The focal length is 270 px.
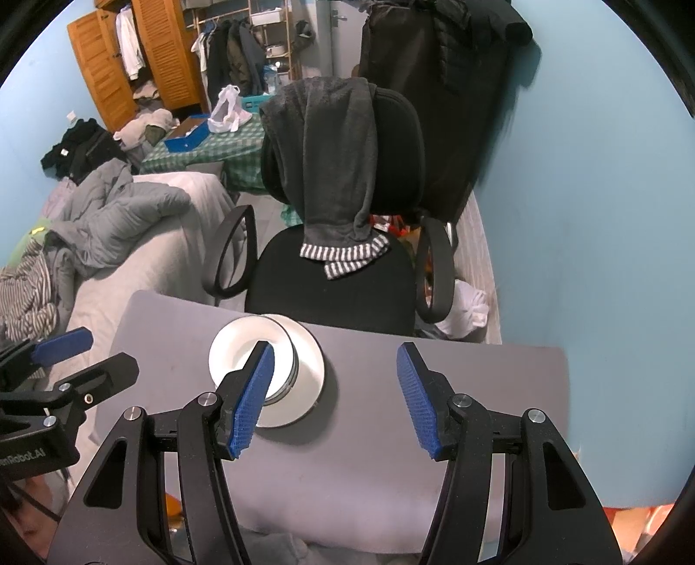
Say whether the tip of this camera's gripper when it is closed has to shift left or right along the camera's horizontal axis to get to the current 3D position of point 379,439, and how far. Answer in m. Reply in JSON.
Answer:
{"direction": "right", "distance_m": 0.064}

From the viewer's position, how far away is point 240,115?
142.3 centimetres

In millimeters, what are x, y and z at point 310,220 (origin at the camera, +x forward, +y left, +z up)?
(811, 86, 193)

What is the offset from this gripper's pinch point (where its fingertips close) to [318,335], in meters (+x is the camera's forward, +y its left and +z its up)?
(0.317, 0.034, -0.053)

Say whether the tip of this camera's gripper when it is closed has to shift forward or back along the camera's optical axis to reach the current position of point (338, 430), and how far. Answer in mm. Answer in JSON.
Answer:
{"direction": "forward", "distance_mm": 240}

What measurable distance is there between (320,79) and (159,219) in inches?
31.23

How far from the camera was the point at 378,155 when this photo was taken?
63.9 cm

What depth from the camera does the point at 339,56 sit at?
194.5 centimetres

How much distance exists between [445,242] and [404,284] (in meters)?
0.184

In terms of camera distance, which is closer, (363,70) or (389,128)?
(389,128)

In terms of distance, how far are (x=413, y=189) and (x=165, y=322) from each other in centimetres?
67.6

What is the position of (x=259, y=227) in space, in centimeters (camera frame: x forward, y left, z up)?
(148.8, 46.0, 32.1)

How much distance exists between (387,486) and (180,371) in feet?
1.339

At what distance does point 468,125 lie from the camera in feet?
2.467

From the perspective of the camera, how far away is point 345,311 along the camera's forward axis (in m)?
0.717

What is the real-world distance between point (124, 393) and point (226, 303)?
34.33 inches

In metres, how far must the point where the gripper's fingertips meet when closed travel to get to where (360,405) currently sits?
0.304

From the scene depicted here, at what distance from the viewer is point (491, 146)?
0.798m

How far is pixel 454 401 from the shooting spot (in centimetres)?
7.8

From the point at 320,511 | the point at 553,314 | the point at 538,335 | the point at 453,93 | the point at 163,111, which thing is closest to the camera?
the point at 320,511

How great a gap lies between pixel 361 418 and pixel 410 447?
0.094m

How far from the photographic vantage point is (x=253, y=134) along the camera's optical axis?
1.356 metres

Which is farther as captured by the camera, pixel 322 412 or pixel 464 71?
pixel 464 71

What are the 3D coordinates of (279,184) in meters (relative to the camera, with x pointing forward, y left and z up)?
(0.722, 0.170, 0.283)

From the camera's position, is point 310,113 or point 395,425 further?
point 310,113

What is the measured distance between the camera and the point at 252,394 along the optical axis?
83 millimetres

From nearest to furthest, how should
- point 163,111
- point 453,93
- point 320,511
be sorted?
point 320,511
point 453,93
point 163,111
